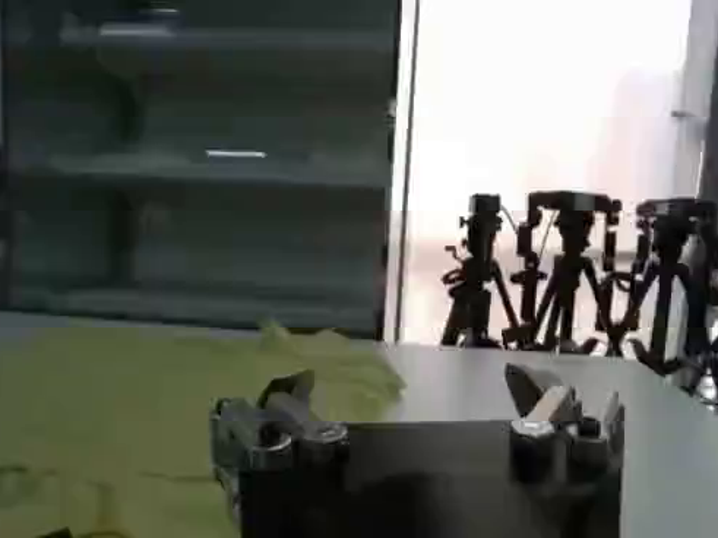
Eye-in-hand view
In this image, the depth of the spot at pixel (228,227) is roughly 1.64 m.
In camera coordinates, the spot at pixel (151,313) has a depth of 1.30 m.
In this image, the depth of the spot at pixel (160,78) is roughly 1.66 m.
The estimated depth of the spot at pixel (540,40) from the camera is 1.63 m.
